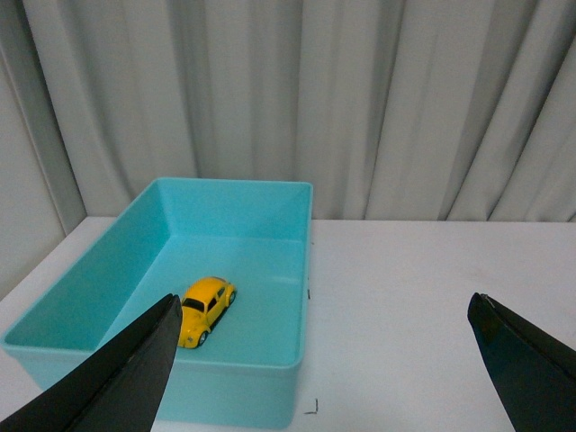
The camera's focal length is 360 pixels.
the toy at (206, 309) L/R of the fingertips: left
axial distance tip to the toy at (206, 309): 208 mm
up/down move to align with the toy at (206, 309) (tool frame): 203 mm down
